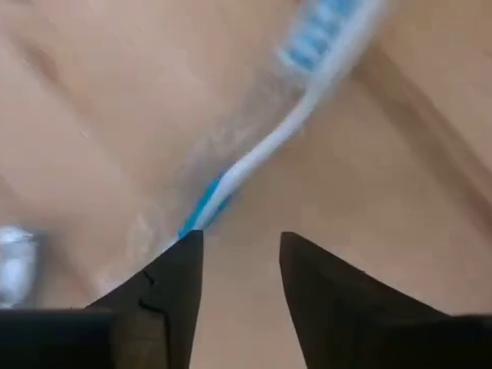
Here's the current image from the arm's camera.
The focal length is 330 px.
Centering the claw on the toothbrush at (332, 34) means moving it 27 millimetres right and 64 millimetres up.
The approach-axis offset between the TCP and the toothbrush at (332, 34) is 23 millimetres.
